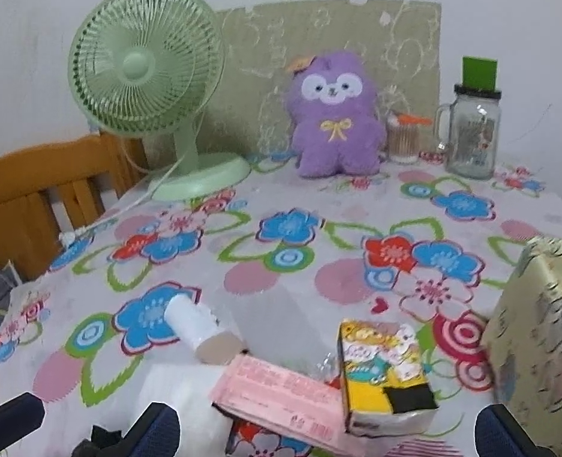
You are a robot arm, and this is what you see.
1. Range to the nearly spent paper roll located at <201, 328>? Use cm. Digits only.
26
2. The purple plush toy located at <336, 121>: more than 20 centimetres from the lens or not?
Yep
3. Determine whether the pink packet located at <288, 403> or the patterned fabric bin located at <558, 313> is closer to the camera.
patterned fabric bin
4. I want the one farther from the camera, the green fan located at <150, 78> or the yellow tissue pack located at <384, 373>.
green fan
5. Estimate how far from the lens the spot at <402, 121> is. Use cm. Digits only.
52
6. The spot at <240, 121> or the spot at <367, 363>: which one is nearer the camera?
spot at <367, 363>
